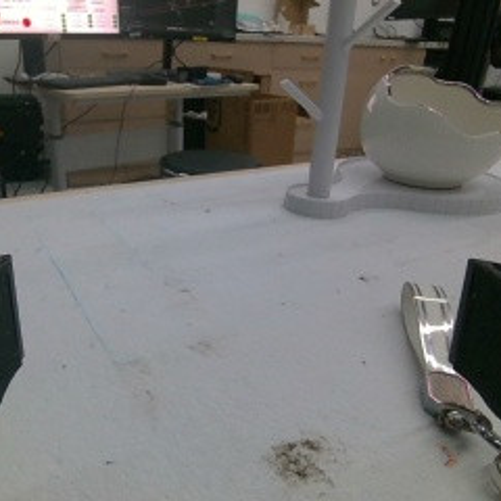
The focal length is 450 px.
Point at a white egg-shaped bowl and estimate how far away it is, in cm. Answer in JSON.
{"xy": [437, 132], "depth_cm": 39.0}
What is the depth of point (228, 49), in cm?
231.0
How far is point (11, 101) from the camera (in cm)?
215.6
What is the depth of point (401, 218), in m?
0.402
